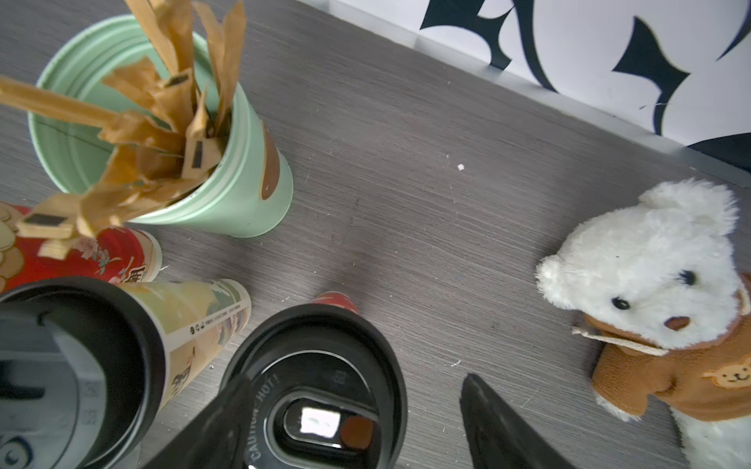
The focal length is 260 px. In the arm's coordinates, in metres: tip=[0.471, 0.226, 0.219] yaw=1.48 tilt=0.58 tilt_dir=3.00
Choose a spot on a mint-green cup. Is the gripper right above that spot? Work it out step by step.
Mint-green cup: at (225, 207)
Where the gripper would land: (361, 368)
Gap right in the picture ≈ -0.085 m
Gap up in the picture ≈ 0.076 m
Picture right, in the arm's axes = (cos(yaw), sin(yaw)) = (cos(1.48), sin(1.48)) = (0.091, 0.996)
Picture up, in the arm's axes = (-sin(yaw), cos(yaw)) = (-0.996, 0.091)
Move = gap right * picture right + gap up * picture up = -0.085 * (0.091, 0.996) + 0.076 * (-0.996, 0.091) = (-0.083, -0.078) m
New position = tip + move = (0.471, 0.226) + (-0.083, -0.078) = (0.388, 0.148) m
Length of the move = sqrt((-0.083)^2 + (-0.078)^2) = 0.114 m
Lined up (within 0.02 m)? 0.114 >= 0.02, so no
